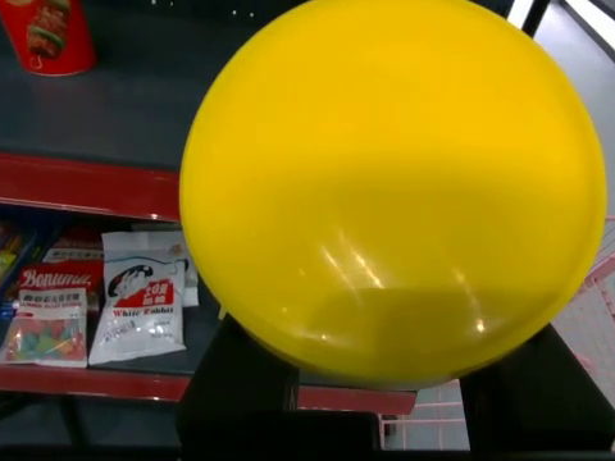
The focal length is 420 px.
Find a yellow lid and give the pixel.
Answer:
(351, 141)

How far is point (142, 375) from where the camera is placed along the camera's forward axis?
2.156 feet

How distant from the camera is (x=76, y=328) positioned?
26.41 inches

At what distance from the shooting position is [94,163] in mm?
340

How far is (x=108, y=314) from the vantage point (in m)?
0.681

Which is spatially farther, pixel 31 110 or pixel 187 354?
pixel 187 354

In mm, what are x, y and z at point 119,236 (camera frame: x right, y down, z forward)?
(-321, 11, 740)

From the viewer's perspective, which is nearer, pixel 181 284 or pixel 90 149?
pixel 90 149

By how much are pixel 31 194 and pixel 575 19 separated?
3949 mm

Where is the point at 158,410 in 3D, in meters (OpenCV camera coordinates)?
(-0.348, 0.423, 1.001)

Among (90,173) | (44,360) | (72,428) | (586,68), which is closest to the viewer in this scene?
(90,173)

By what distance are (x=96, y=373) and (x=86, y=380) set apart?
0.022 metres

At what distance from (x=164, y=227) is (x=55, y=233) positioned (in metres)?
0.199

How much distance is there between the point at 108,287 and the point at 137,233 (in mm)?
104

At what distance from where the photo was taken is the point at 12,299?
0.706m

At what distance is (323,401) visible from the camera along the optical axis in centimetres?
67.5

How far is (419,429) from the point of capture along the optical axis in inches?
42.29

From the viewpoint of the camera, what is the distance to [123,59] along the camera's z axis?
45.8cm
